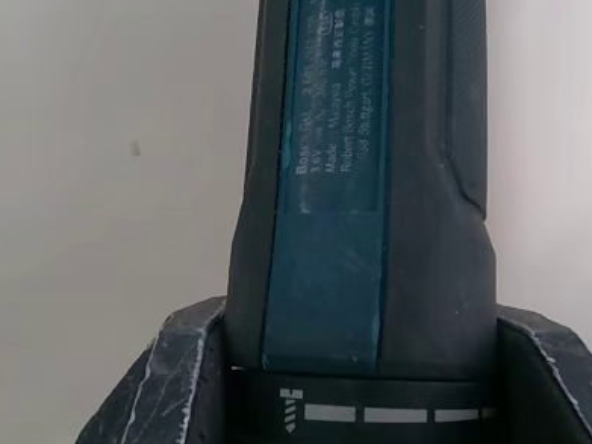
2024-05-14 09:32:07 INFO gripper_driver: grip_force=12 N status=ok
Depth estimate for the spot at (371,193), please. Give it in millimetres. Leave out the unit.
74

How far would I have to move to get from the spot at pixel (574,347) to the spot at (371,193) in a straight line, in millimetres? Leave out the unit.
31

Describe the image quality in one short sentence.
The image is somewhat soft and dim, with some of the small printed text hard to read.

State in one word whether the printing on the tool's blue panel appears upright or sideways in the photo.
Sideways

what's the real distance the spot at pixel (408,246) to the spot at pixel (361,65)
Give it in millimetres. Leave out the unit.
24

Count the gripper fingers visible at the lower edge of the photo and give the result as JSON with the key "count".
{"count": 2}

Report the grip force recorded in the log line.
12 N

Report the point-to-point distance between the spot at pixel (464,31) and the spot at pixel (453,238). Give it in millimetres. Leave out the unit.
29

